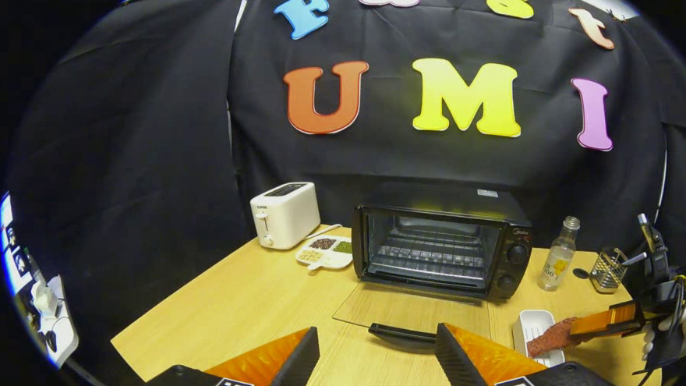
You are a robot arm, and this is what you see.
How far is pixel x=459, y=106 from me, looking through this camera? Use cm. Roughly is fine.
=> About 63 cm
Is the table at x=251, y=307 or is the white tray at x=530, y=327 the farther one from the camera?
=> The table
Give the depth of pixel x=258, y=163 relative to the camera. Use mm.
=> About 904 mm
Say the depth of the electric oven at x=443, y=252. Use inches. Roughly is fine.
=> About 19 in
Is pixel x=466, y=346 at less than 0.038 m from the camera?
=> No
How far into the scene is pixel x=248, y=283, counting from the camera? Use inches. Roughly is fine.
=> About 20 in
